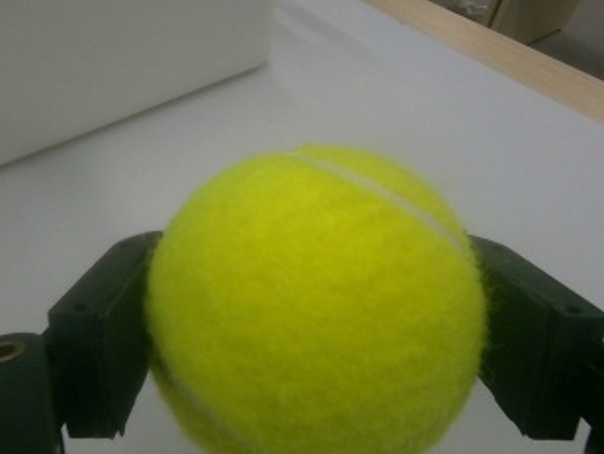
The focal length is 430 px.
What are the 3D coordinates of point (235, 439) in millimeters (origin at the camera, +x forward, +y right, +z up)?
(68, -11, -34)

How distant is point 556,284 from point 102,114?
223mm

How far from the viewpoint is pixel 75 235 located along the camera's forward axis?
0.187 metres

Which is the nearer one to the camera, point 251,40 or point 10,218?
point 10,218

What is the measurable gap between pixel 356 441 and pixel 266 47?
0.259 m

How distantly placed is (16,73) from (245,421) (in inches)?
7.58

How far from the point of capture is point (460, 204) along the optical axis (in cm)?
22.4

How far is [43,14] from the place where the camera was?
0.173 meters

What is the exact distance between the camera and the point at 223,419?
67 mm

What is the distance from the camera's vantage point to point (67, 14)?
0.179 metres

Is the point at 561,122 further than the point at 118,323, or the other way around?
the point at 561,122

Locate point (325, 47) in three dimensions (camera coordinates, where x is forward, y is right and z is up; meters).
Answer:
(0.315, 0.017, 0.131)

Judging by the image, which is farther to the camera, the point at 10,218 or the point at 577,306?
the point at 10,218

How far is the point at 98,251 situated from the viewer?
183mm

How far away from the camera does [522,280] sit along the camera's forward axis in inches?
3.08

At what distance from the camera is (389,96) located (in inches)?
11.08

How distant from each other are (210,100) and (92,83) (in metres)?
0.072

